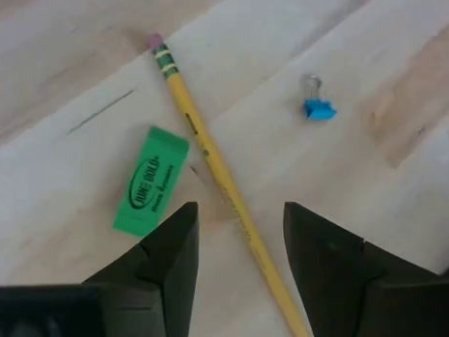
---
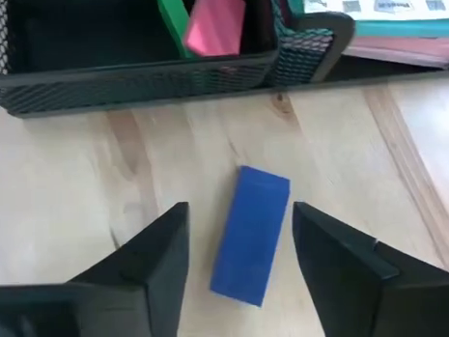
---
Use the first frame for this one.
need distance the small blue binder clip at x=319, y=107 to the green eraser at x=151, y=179 93mm
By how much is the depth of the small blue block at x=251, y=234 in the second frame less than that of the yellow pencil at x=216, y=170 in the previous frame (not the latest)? 34mm
